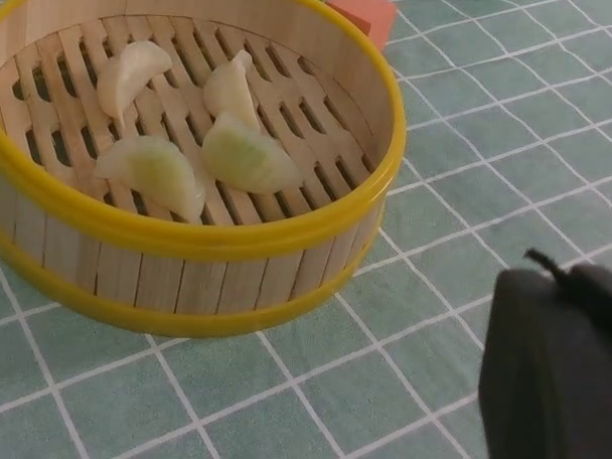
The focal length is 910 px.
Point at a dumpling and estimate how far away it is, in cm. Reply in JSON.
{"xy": [147, 163], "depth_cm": 42.8}
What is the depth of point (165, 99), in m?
0.497
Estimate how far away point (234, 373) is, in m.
0.411
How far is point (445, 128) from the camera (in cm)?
58.7
